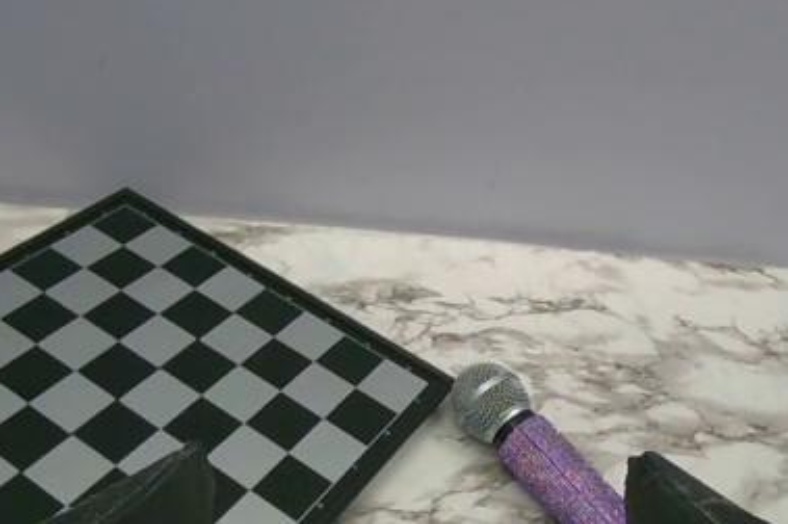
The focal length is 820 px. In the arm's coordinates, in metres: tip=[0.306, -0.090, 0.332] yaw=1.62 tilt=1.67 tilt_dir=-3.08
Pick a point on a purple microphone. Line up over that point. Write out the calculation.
Purple microphone: pixel (493, 410)
Going straight down, the gripper lands: below the image
Error right in the image ≈ 0.085 m
Error up in the image ≈ 0.269 m
Image right, in the arm's axes = (cos(yaw), sin(yaw)) = (cos(1.62), sin(1.62)) = (-0.049, 0.999)
Image up, in the arm's axes = (-sin(yaw), cos(yaw)) = (-0.999, -0.049)
Move = error right × image right + error up × image up = 0.085 × (-0.049, 0.999) + 0.269 × (-0.999, -0.049) = (-0.273, 0.072) m
Target = tip + move = (0.306, -0.090) + (-0.273, 0.072) = (0.033, -0.018) m
Length of the move = √((-0.273)² + 0.072²) = 0.282 m
Lined up already (within 0.02 m)? 0.282 ≥ 0.02, so no
